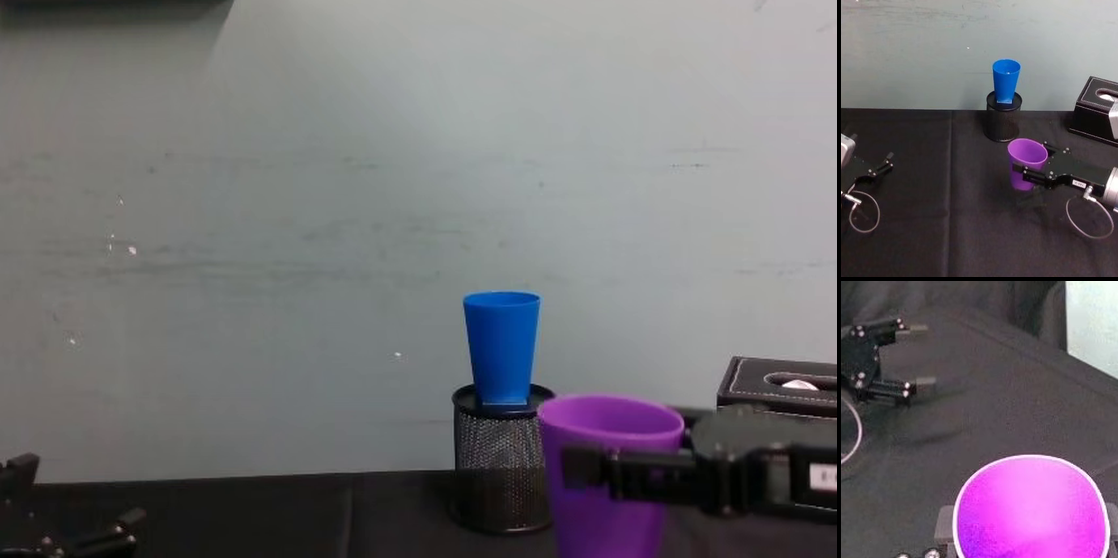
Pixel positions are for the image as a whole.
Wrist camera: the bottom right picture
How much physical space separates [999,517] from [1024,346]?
548 millimetres

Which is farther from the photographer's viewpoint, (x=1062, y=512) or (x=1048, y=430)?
(x=1048, y=430)

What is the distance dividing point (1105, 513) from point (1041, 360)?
0.52 m

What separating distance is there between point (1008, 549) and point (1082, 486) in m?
0.04

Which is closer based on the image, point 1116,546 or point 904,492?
point 1116,546

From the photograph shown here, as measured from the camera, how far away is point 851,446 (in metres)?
0.50

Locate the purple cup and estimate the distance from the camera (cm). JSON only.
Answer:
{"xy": [1029, 533], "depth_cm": 17.3}

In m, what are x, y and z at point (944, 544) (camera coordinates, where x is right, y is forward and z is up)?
(-0.011, 0.152, -0.041)

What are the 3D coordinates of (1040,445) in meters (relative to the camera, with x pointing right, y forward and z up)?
(0.065, 0.476, -0.027)

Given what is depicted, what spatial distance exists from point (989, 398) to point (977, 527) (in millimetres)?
408

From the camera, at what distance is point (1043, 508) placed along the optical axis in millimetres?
168

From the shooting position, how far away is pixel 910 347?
28.50 inches

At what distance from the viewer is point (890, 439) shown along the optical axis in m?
0.51

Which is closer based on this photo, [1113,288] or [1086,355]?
[1113,288]

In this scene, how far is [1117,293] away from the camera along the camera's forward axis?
0.90 metres

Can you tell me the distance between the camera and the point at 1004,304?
96.0cm

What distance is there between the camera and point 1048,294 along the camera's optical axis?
1.02 metres

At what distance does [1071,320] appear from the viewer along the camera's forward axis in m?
1.07
